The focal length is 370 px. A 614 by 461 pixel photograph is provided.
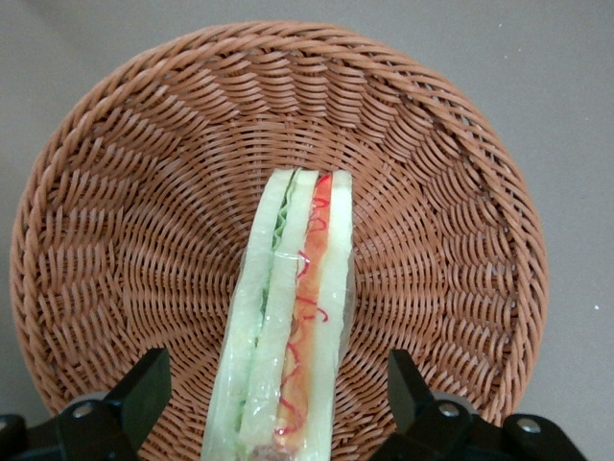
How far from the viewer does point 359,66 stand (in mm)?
181

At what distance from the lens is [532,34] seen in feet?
0.744

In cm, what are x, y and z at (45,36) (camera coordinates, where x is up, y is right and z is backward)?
(12.7, -16.9, -23.7)

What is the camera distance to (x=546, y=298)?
0.632 ft

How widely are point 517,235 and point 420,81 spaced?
91mm

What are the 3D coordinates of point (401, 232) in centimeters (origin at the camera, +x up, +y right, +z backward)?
(0.2, 5.7, -23.2)

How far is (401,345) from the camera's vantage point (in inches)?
9.62

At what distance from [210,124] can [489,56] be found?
0.584 ft

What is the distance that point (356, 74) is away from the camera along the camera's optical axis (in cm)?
18.6

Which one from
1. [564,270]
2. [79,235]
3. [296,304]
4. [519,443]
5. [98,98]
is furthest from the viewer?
[564,270]

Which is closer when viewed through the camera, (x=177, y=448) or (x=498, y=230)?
(x=498, y=230)

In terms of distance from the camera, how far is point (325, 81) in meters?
0.198

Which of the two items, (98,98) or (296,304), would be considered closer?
(296,304)

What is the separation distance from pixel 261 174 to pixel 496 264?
14.6 centimetres

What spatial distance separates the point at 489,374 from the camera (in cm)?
20.8

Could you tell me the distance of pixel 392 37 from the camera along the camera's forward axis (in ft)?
0.755

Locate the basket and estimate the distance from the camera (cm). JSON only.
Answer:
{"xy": [145, 222], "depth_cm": 24.1}

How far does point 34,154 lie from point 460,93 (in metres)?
0.268
